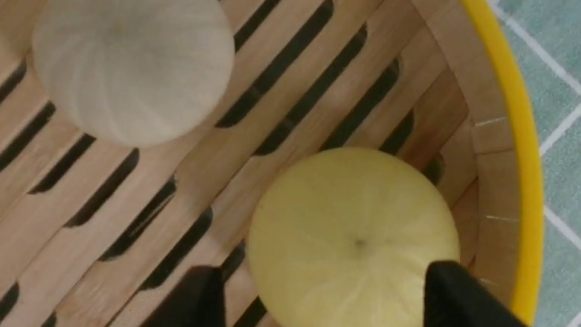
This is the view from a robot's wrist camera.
Query: What distance is the spot at pixel [51, 216] from the camera at? (in inches) Roughly is fine.
Result: 8 inches
Query: Which one is less deep in the scene, the spot at pixel [378, 180] or the spot at pixel [462, 25]?
Result: the spot at pixel [378, 180]
Query: How far from the camera would you say the spot at pixel [220, 160] is? (in inches) Roughly is fine.
Result: 8 inches
Query: whether the spot at pixel [282, 308] is farther from the viewer than the spot at pixel [75, 140]
Write 1 for yes and 0 for no.
Result: 0
Query: Find out if the spot at pixel [289, 64] is farther than 10 inches from the camera
Write 1 for yes and 0 for no.
Result: 0
